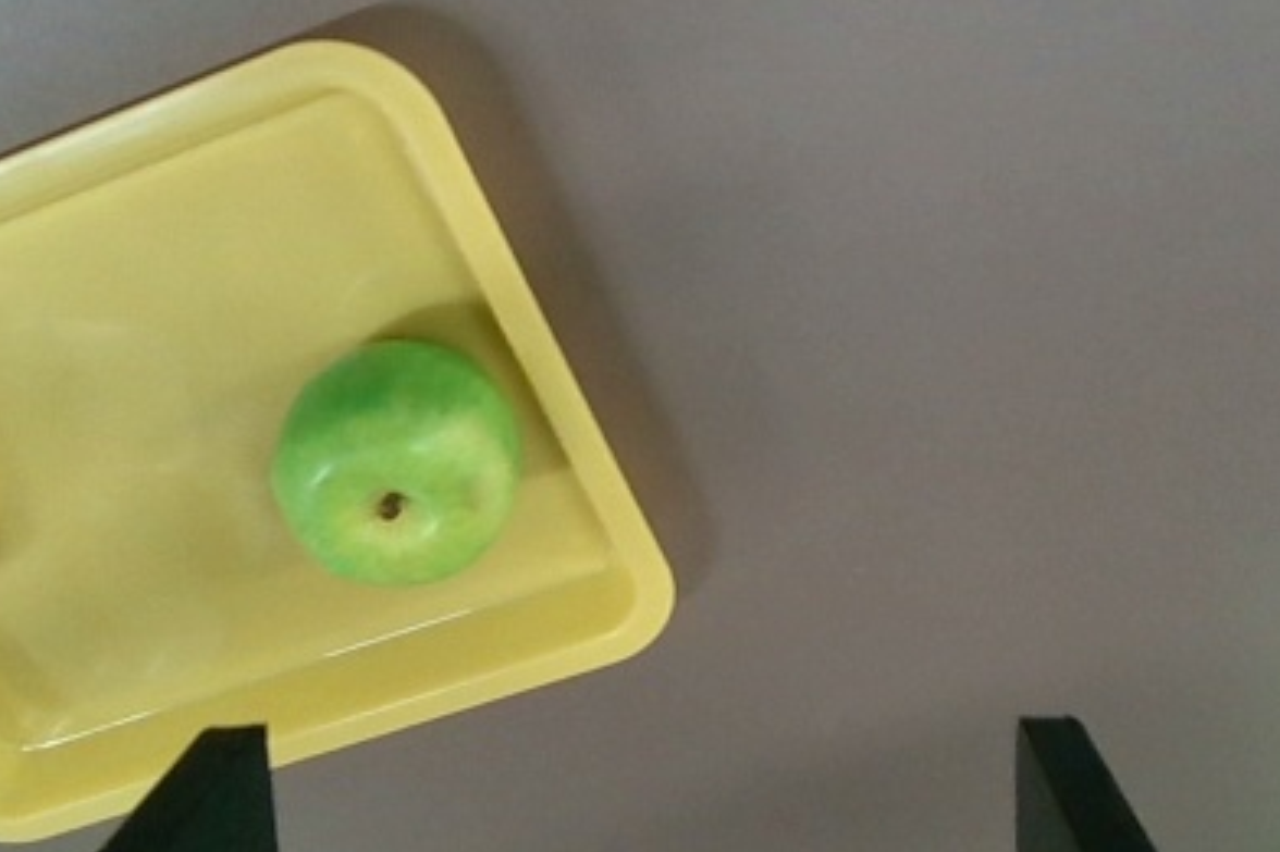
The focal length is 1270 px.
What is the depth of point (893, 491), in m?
0.49
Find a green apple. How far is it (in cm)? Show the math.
Pixel: (400, 442)
Opposite edges: (272, 461), (517, 461)
Size in pixels = 517 − 272 = 245 px
Physical size ≈ 7.8 cm
Depth = focal length × physical size / size in pixels = 1270 × 7.8 / 245 = 40.4 cm
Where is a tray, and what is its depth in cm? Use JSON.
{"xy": [73, 337], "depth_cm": 44.5}
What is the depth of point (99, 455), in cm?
46.8
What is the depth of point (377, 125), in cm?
41.3
